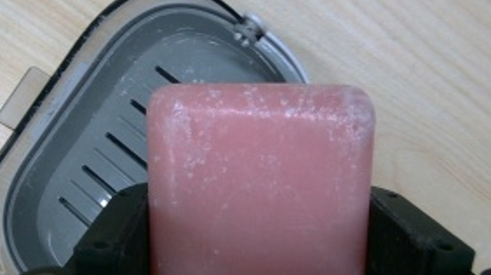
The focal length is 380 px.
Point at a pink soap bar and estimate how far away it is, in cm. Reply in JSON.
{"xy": [260, 157], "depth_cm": 7.8}
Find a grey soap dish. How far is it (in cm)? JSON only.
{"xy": [168, 35], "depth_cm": 14.8}
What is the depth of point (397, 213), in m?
0.080
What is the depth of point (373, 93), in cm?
18.2
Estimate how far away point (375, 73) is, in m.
0.180
